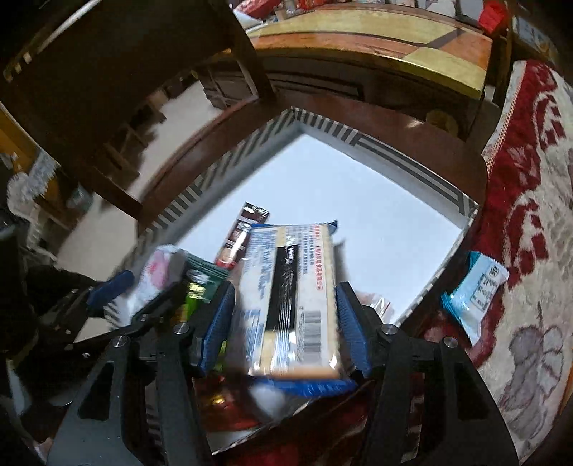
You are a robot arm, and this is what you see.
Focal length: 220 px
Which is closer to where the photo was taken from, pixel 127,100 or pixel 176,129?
pixel 127,100

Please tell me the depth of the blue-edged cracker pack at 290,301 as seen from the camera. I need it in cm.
11.2

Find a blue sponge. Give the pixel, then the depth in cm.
not found

